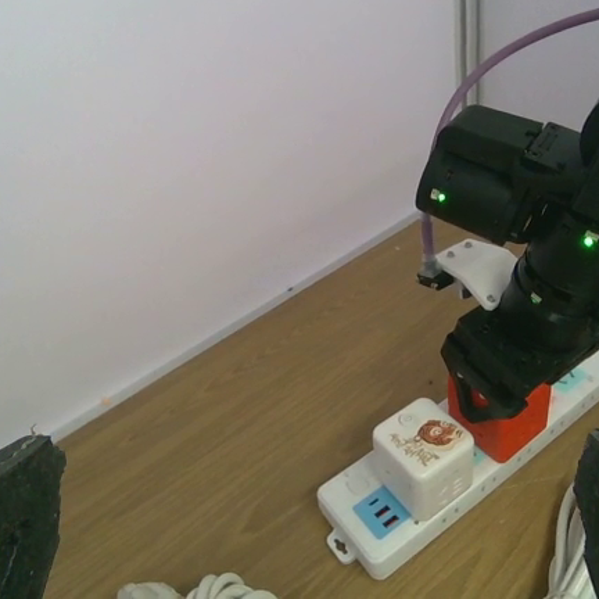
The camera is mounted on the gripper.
**Which half of the photo should I crop off to remove the white cube seen at (423, 452), right or left?
A) left
B) right**
B)

**Would the white cube seen at (423, 452) have to move leftward in the picture to reach its centre?
A) no
B) yes**
B)

